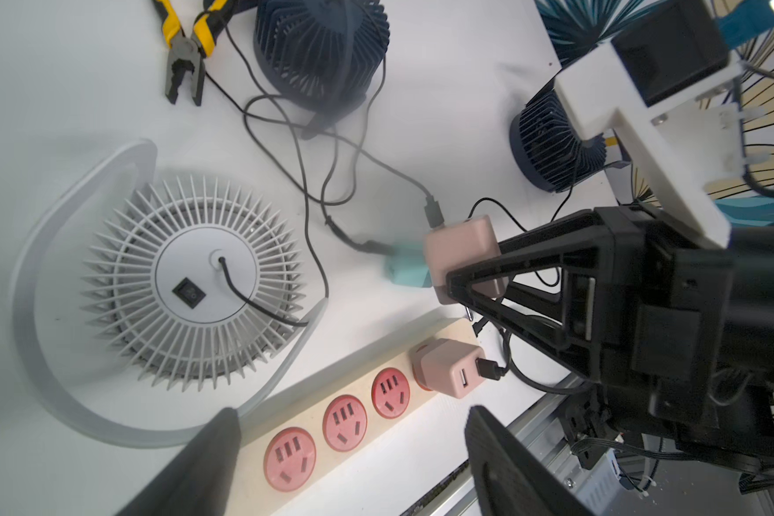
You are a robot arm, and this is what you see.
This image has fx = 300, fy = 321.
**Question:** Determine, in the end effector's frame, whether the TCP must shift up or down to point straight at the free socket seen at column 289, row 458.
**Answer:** down

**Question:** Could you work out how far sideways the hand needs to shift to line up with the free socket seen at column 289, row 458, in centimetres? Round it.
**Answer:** 4 centimetres left

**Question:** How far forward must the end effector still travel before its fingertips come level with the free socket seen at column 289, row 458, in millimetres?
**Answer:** roughly 60 millimetres

